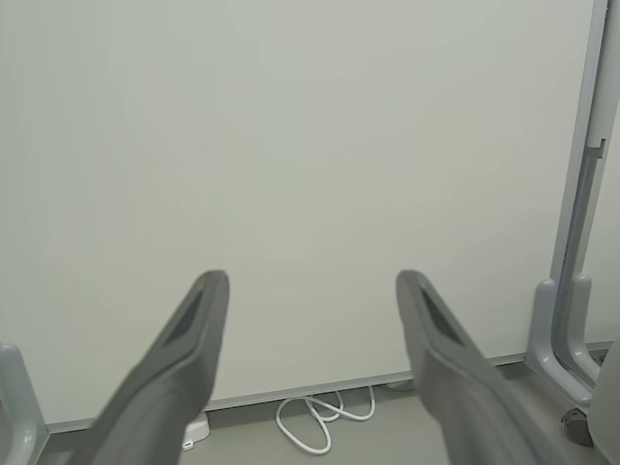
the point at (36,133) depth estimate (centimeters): 61
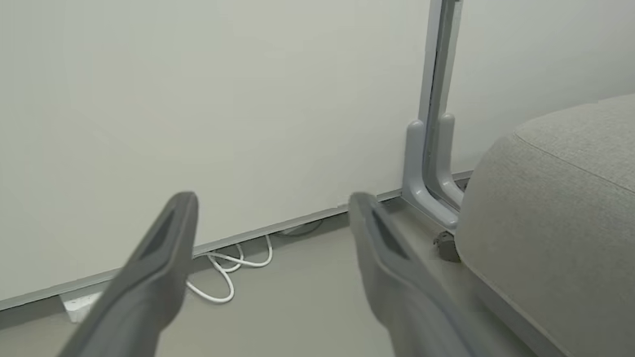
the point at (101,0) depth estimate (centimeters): 52
